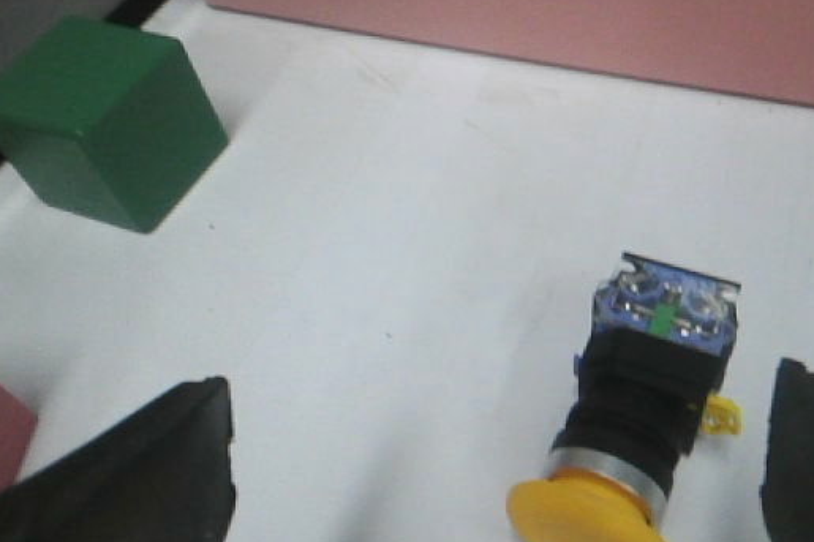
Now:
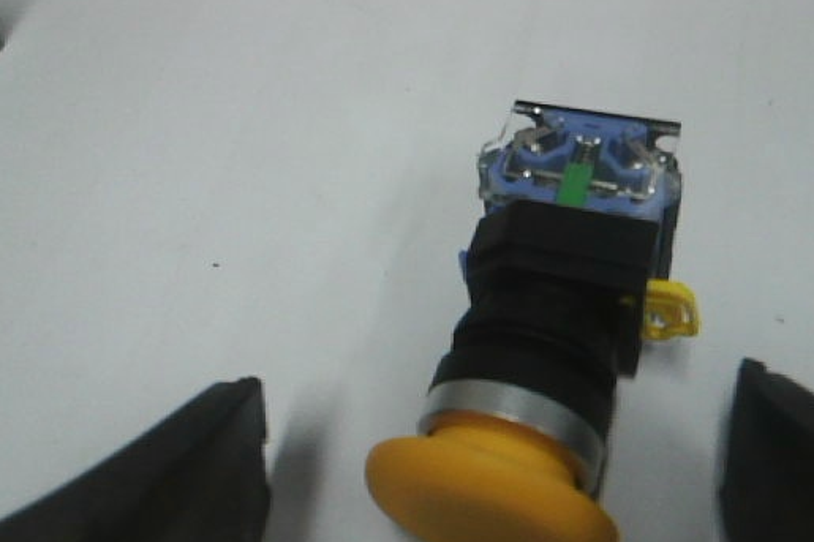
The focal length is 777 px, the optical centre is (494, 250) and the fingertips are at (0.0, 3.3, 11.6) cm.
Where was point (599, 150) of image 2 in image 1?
[681, 297]
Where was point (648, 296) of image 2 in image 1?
[707, 405]
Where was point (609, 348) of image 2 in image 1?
[676, 436]
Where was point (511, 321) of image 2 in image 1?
[611, 411]
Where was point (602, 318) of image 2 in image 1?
[673, 416]
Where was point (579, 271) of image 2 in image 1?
[660, 382]
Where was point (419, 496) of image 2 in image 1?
[540, 520]
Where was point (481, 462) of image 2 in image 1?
[586, 502]
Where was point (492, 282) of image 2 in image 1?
[599, 381]
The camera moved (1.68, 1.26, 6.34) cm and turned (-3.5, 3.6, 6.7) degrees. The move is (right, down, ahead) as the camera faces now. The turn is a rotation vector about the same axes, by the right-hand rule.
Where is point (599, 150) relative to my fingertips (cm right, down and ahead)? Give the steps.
In image 1: (681, 297)
Lens distortion: small
Without the rotation = (681, 297) rotated by (3.5, -3.6, -6.7) degrees = (631, 230)
Disparity in y = 230 - 150 = 80 px
Pixels from centre = 230 - 250 = -20 px
Depth = (focal length · move down - pixels from centre · move ahead) / disparity = (777 · 1.26 - (-20) · 6.34) / 80 = (979.02 - (-126.8)) / 80 = 1105.82 / 80 = 13.8 cm
Right of the camera = (x - centre x) · depth / focal length = (599 - 494) · 13.8 / 777 = 1.9 cm
Down from the camera = (y - centre y) · depth / focal length = (150 - 250) · 13.8 / 777 = -1.8 cm
From the fingertips = (right, down, depth) - fingertips = (1.9, -1.8, 13.8) - (0.0, 3.3, 11.6) = (1.9, -5.1, 2.2) cm
Would the fingertips close on that exact spot? no
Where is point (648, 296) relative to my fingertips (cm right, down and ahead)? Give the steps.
In image 1: (707, 405)
Lens distortion: small
Without the rotation = (707, 405) rotated by (3.5, -3.6, -6.7) degrees = (667, 332)
Disparity in y = 332 - 296 = 36 px
Pixels from centre = 332 - 250 = 82 px
Depth = (focal length · move down - pixels from centre · move ahead) / disparity = (777 · 1.26 - 82 · 6.34) / 36 = (979.02 - 519.88) / 36 = 459.14 / 36 = 12.8 cm
Right of the camera = (x - centre x) · depth / focal length = (648 - 494) · 12.8 / 777 = 2.5 cm
Down from the camera = (y - centre y) · depth / focal length = (296 - 250) · 12.8 / 777 = 0.8 cm
From the fingertips = (right, down, depth) - fingertips = (2.5, 0.8, 12.8) - (0.0, 3.3, 11.6) = (2.5, -2.5, 1.2) cm
Would the fingertips close on that exact spot? no
